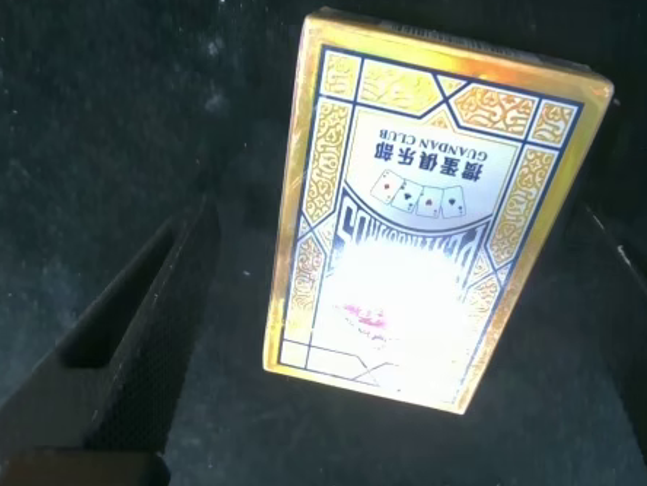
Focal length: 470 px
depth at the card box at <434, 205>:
11 cm.
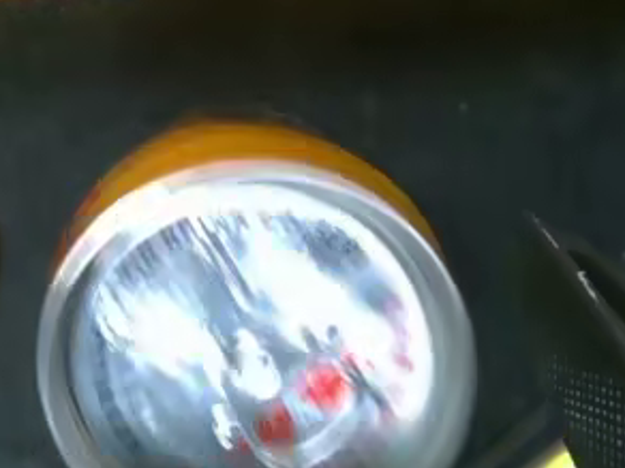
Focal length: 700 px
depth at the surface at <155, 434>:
10 cm.
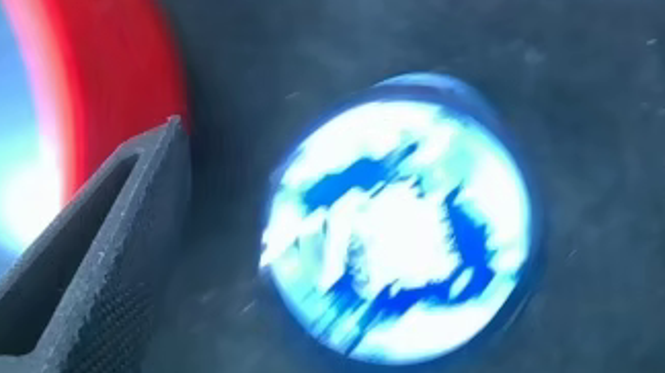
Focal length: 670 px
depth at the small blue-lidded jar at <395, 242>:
10 cm.
